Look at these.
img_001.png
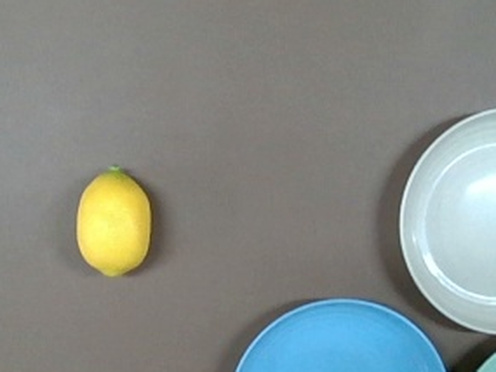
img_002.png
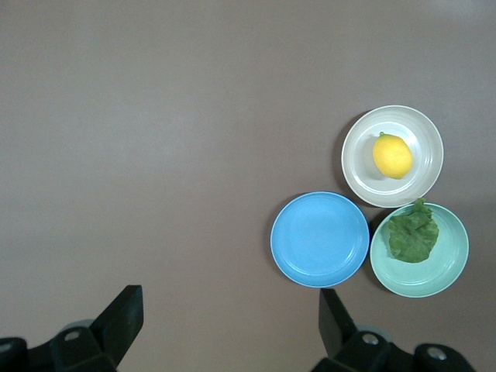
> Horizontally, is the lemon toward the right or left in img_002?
right
